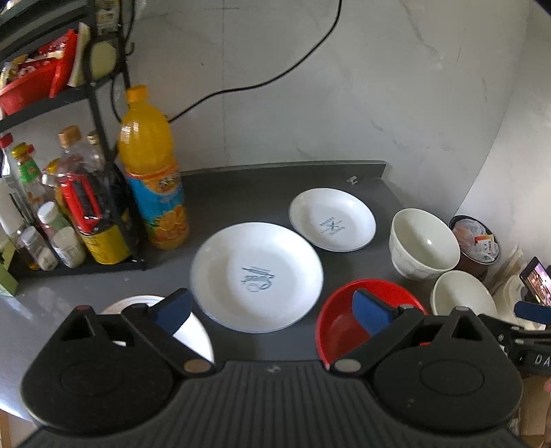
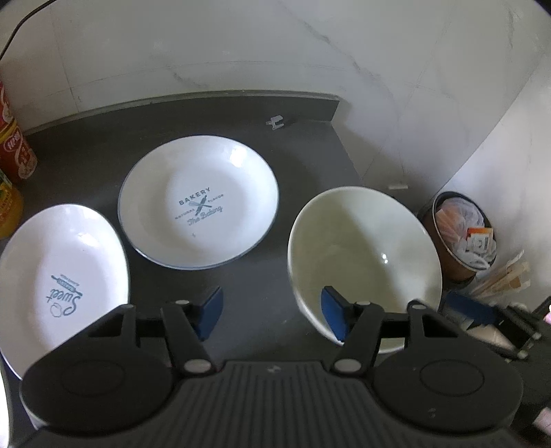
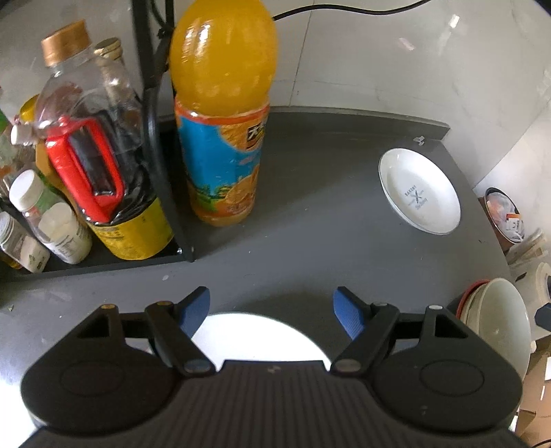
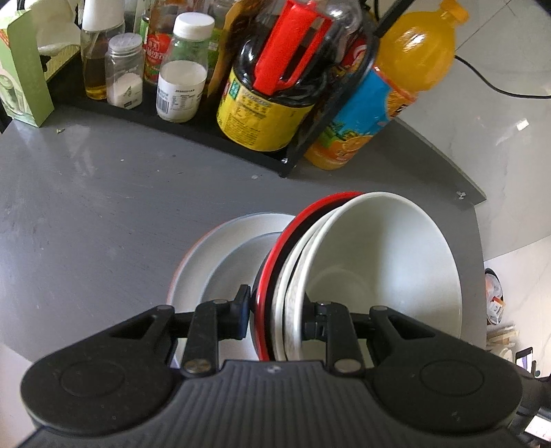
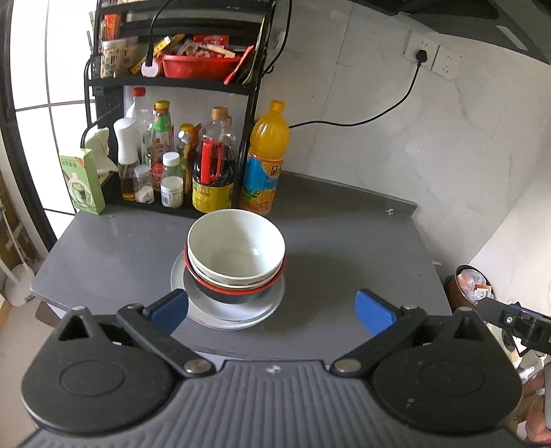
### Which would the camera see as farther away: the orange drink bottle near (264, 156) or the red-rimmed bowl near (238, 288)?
orange drink bottle

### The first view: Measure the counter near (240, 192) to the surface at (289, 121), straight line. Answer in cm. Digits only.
19.2

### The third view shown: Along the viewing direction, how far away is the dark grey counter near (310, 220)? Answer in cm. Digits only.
34.5

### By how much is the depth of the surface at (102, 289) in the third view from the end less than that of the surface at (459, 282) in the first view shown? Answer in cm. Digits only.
10.4

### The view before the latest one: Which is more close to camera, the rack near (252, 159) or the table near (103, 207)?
table

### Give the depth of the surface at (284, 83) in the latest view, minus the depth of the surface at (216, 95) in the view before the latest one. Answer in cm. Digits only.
28.8

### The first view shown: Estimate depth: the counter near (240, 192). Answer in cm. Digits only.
57.0

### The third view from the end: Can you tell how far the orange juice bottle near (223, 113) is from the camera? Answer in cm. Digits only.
17.2

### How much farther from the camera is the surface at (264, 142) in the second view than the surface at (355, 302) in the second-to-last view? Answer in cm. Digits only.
16.4

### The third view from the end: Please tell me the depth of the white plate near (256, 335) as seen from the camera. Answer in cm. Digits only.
24.2

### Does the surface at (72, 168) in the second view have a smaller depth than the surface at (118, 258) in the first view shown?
Yes

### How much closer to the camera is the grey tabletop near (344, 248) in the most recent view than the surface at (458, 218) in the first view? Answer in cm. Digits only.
13.1

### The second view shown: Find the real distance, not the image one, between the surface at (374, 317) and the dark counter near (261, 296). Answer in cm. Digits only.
17.4

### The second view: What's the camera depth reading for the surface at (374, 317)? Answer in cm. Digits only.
8.6

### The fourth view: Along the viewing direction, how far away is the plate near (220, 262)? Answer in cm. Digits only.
23.3

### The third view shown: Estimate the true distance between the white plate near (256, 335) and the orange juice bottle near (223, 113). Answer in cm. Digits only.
20.6

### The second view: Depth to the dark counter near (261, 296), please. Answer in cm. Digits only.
25.0

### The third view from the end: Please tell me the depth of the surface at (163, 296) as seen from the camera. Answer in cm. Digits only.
27.0

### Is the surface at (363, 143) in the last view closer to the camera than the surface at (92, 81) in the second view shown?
No

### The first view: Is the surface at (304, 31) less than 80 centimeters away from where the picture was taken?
Yes

